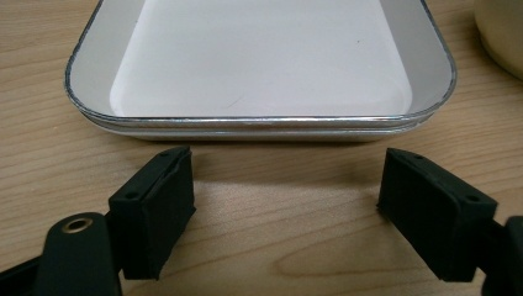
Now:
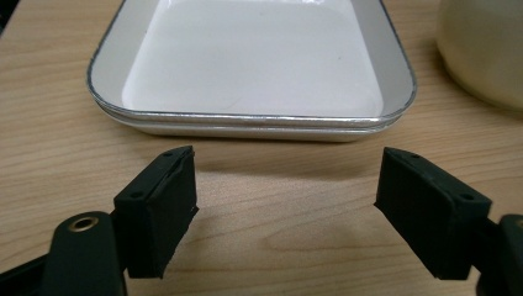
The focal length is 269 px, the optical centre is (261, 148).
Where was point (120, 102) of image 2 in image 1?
[107, 106]
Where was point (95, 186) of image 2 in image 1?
[82, 203]
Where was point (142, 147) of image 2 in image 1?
[134, 155]
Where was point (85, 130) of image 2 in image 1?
[72, 137]
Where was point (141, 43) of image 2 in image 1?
[131, 35]
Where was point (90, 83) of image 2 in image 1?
[68, 85]
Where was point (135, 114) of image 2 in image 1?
[120, 120]
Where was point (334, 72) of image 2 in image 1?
[352, 58]
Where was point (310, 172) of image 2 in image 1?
[326, 179]
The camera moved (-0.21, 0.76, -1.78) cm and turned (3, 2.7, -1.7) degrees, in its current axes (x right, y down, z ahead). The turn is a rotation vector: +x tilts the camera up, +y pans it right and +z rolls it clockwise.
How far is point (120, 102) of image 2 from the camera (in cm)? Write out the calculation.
In image 1: (107, 106)
Lens distortion: small
With the camera's turn undone = (107, 106) rotated by (-3, -2.7, 1.7) degrees = (92, 115)
Shift in x = 92 - 120 = -28 px
Pixels from centre = 92 - 261 = -169 px
Depth = (focal length * move right - pixels from centre * move ahead) / shift = (269 * (-0.21) - (-169) * (-1.78)) / (-28) = (-56.49 - 300.82) / (-28) = -357.31 / (-28) = 12.8 cm
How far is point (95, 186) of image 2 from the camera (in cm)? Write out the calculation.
In image 1: (82, 203)
Lens distortion: small
With the camera's turn undone = (82, 203) rotated by (-3, -2.7, 1.7) degrees = (59, 214)
Shift in x = 59 - 95 = -36 px
Pixels from centre = 59 - 261 = -202 px
Depth = (focal length * move right - pixels from centre * move ahead) / shift = (269 * (-0.21) - (-202) * (-1.78)) / (-36) = (-56.49 - 359.56) / (-36) = -416.05 / (-36) = 11.6 cm
